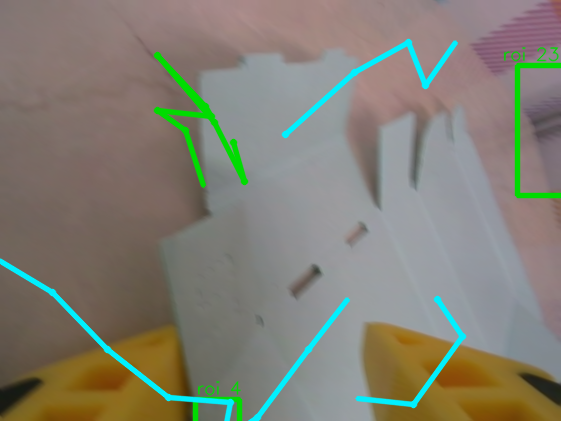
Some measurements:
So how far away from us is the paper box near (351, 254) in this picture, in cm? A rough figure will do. 16
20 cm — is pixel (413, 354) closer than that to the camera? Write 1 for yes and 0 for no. 1
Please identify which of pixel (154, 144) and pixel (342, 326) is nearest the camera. pixel (154, 144)
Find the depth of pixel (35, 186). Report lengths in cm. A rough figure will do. 9
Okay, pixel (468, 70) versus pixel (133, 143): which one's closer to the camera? pixel (133, 143)
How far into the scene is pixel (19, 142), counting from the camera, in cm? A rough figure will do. 9
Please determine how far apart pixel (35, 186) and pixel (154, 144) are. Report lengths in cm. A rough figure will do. 4
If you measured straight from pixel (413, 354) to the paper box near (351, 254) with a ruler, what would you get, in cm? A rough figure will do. 9
